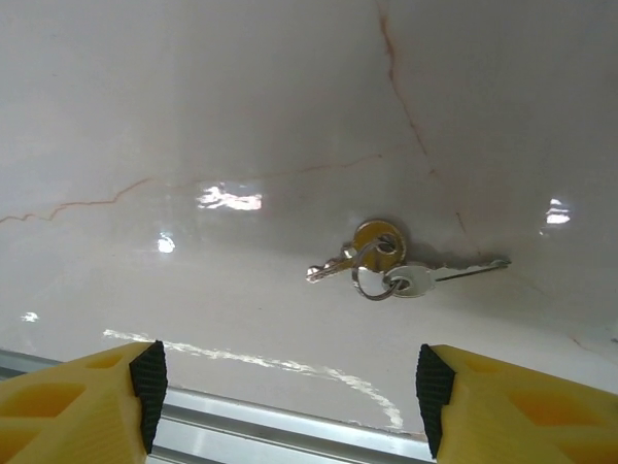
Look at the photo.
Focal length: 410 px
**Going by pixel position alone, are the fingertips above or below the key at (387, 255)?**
below

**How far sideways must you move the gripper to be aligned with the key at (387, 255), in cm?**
right 2.5

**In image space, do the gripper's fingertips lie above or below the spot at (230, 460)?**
above

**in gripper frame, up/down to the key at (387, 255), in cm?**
up 1.7

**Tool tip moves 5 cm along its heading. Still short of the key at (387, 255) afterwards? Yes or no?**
no

